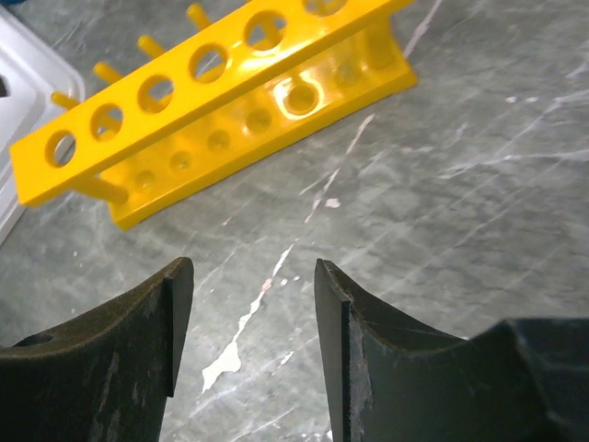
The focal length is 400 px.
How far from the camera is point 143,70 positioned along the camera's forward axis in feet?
0.670

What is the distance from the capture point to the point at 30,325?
310 mm

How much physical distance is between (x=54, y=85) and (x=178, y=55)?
0.625 ft

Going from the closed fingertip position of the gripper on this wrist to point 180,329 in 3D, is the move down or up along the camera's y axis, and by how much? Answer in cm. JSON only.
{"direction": "down", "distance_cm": 1.9}

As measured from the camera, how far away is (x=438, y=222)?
9.62 inches

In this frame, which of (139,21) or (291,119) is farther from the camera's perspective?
(139,21)

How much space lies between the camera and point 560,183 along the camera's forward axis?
0.758 feet

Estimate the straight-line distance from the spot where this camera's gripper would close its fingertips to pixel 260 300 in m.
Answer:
0.121

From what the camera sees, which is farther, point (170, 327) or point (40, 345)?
point (170, 327)

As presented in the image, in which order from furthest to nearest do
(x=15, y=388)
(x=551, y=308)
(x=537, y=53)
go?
(x=537, y=53) > (x=551, y=308) > (x=15, y=388)

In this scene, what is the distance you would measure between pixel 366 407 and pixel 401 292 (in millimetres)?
179

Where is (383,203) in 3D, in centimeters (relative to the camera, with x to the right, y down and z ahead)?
(5.5, -1.1, 25.4)

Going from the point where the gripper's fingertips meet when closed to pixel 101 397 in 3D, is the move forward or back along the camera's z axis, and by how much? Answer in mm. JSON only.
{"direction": "back", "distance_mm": 81}

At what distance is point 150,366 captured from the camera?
0.098 m

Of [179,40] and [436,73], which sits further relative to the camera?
[179,40]

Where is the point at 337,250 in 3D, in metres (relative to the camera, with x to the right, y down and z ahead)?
(0.027, 0.019, 0.257)

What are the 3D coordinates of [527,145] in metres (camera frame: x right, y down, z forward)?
(0.134, -0.044, 0.238)

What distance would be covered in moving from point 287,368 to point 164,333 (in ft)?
0.519

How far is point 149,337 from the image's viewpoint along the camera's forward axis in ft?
0.320

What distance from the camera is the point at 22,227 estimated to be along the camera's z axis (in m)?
0.326

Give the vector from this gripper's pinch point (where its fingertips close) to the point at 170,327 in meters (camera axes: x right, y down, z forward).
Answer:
(-0.022, 0.014, -0.029)

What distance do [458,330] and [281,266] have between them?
11.2 cm

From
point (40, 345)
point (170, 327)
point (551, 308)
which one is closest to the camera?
point (40, 345)

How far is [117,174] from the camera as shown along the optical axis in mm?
288

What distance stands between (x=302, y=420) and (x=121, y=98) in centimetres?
21.5

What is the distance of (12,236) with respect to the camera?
32.8 centimetres

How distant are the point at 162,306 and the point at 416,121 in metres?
0.204
